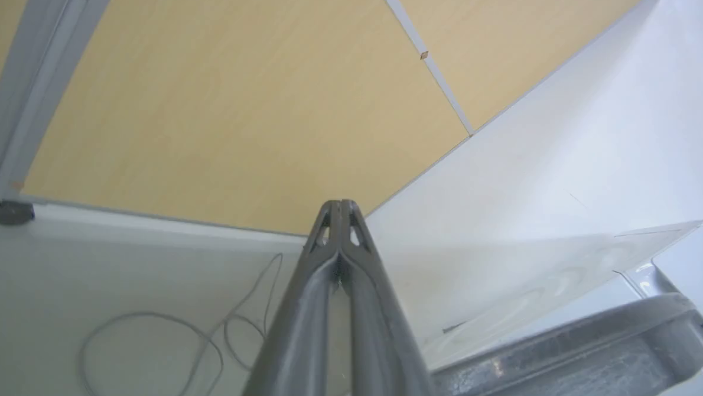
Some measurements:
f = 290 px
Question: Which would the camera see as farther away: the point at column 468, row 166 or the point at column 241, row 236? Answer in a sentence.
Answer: The point at column 468, row 166 sits farther back.

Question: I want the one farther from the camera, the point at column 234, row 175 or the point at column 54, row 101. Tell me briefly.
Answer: The point at column 234, row 175, I'd say.

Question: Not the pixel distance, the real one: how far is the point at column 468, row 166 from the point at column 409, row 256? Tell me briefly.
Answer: Best guess: 41.2 cm.

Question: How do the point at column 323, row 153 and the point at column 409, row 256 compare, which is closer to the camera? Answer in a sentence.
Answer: Pretty sure it's the point at column 323, row 153.

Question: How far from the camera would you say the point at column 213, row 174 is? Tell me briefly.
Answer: Around 66.4 cm.

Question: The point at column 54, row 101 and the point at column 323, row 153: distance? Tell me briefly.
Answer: About 51.4 cm, straight-line.

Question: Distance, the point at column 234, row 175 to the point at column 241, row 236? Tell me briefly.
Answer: approx 29.3 cm

